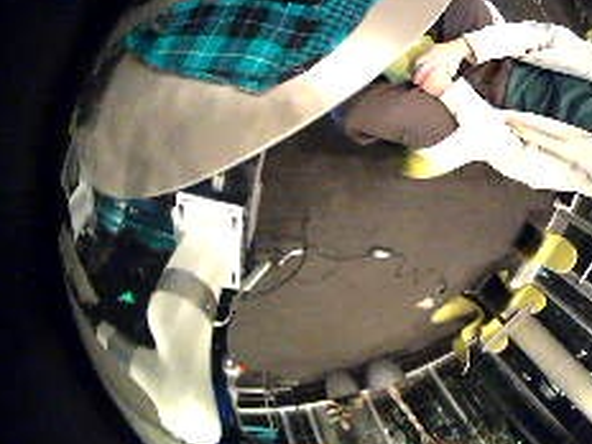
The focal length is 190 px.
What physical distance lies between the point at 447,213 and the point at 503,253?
1437 mm

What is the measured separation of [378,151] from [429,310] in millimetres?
1954

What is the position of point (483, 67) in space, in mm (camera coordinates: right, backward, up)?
(450, -253, 462)

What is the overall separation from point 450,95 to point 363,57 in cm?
33.0

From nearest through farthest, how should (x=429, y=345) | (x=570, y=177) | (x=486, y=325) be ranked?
(x=570, y=177), (x=486, y=325), (x=429, y=345)

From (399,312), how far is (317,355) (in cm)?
108.0

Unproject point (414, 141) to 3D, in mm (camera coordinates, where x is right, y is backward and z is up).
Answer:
(295, -417, 223)

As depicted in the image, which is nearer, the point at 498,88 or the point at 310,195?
the point at 498,88

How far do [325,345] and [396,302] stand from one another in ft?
3.022

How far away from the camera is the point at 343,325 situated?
1.732 metres

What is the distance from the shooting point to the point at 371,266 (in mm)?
1359

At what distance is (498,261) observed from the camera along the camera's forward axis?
4.635 ft

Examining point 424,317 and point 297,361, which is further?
point 297,361

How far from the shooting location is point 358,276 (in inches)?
55.46

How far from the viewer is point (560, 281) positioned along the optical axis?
0.948m

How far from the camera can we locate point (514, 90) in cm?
20.1

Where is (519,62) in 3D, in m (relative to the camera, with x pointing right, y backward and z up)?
(0.539, -0.165, 0.489)

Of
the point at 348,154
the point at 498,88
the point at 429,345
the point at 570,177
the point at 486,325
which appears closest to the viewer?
the point at 570,177

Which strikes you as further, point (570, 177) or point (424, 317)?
point (424, 317)

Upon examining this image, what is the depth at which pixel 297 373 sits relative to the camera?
7.499 ft

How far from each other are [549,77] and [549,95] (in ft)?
0.208

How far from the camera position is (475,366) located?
1971mm

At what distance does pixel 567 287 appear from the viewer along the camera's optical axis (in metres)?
0.789
